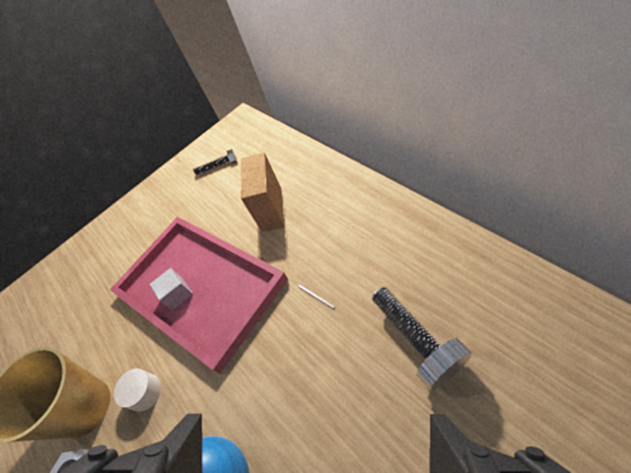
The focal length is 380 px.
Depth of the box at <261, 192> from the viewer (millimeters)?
The box at <261, 192> sits about 426 millimeters away.
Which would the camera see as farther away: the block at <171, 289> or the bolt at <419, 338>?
It's the block.
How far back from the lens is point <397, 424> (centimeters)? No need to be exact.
About 33 centimeters.
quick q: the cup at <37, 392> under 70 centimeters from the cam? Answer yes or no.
yes
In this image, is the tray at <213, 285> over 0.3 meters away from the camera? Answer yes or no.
yes
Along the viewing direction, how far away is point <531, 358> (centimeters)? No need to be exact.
It's roughly 33 centimeters from the lens.
